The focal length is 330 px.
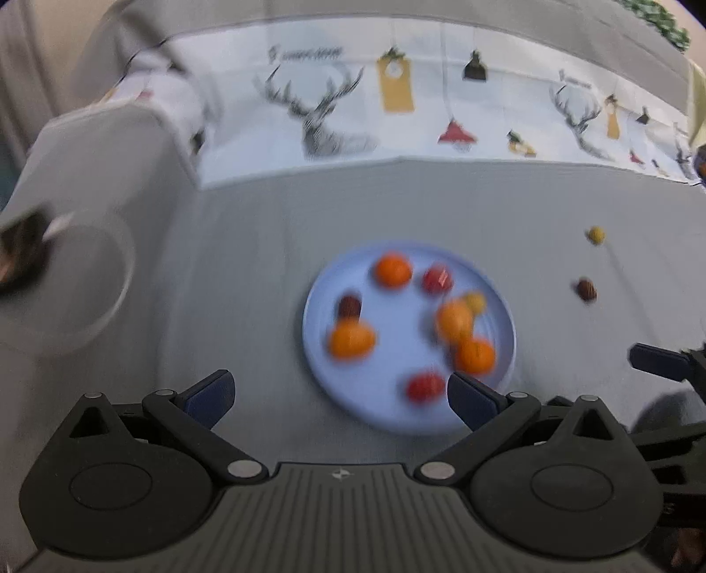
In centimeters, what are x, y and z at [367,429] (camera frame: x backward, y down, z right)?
(-25.2, 11.1, 1.9)

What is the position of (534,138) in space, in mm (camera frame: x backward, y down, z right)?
(-540, -322, 394)

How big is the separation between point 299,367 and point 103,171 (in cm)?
26.8

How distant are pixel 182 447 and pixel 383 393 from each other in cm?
21.8

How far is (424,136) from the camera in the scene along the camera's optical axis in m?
0.520

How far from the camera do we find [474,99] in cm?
52.3

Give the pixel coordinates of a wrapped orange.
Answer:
[455, 321]

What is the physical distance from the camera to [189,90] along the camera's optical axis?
1.325ft

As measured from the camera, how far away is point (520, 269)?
358 mm

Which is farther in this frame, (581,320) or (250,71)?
(250,71)

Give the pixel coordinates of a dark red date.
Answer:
(586, 290)

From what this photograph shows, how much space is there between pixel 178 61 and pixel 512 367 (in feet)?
2.074

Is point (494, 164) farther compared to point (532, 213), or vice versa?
point (494, 164)

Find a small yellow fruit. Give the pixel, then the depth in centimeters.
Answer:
[596, 235], 38.6 centimeters

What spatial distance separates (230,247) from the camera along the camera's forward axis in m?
0.375

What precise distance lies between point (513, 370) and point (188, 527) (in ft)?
1.013

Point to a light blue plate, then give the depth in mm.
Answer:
[397, 410], 256 mm

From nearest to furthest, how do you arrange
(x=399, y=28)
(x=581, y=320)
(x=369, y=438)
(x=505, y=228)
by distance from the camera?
(x=369, y=438) → (x=581, y=320) → (x=505, y=228) → (x=399, y=28)

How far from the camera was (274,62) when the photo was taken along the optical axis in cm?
44.5

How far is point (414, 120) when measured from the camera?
0.521 meters

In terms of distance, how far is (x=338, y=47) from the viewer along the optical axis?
453 mm

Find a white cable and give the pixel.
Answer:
(130, 266)
